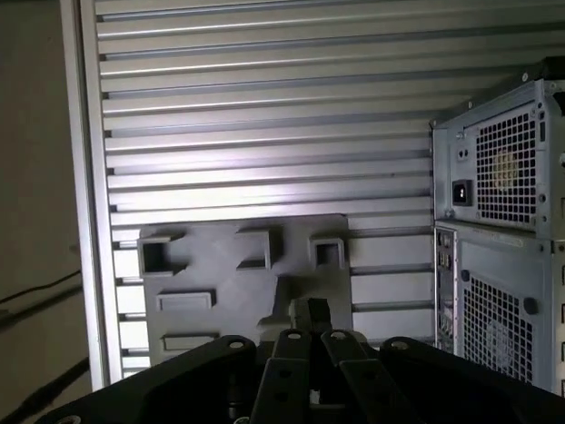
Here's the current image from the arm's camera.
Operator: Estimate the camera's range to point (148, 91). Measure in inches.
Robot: 14.7 inches
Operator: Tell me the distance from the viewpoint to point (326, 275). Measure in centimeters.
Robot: 37.2 centimeters
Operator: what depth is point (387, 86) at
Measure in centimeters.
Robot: 36.3 centimeters
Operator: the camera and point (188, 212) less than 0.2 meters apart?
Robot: No
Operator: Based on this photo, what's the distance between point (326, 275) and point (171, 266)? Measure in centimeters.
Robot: 16.0 centimeters
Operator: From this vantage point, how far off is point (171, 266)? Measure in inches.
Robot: 14.4 inches
